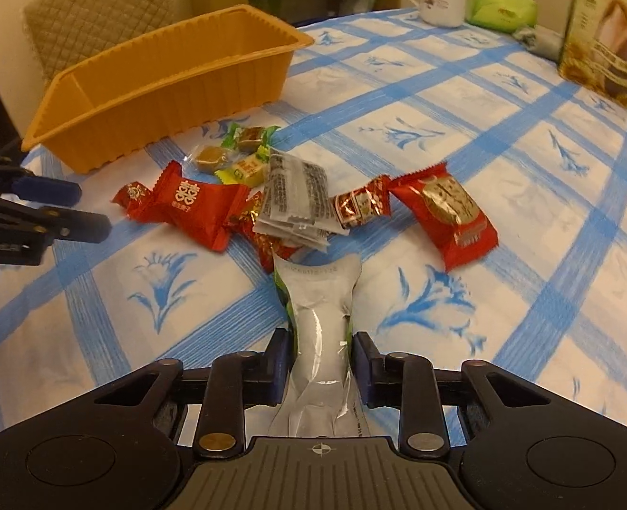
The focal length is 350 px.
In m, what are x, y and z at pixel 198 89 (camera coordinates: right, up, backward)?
(-0.098, 0.140, -0.268)

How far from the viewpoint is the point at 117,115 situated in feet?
0.807

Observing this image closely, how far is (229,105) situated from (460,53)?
0.331 meters

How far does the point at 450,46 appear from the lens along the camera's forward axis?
427 millimetres

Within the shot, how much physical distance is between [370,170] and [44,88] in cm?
96.4

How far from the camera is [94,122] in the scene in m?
0.239

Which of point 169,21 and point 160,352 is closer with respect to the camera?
point 160,352

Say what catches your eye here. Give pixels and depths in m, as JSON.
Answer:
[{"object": "silver-and-green packet", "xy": [320, 306], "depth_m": 0.136}]

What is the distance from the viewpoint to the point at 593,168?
259 millimetres

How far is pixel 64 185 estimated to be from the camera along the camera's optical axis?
216 millimetres

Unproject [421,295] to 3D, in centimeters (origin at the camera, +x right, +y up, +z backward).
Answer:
(6.1, -2.3, -19.2)

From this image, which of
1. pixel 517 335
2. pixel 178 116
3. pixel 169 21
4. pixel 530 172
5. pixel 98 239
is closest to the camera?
pixel 517 335

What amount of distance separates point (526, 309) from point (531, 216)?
0.082 metres

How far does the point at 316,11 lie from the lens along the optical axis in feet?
4.035

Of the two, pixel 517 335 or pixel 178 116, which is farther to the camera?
pixel 178 116

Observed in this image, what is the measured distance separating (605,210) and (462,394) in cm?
26.6

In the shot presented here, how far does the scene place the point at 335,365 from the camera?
0.121m

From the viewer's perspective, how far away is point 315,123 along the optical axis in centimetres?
29.8
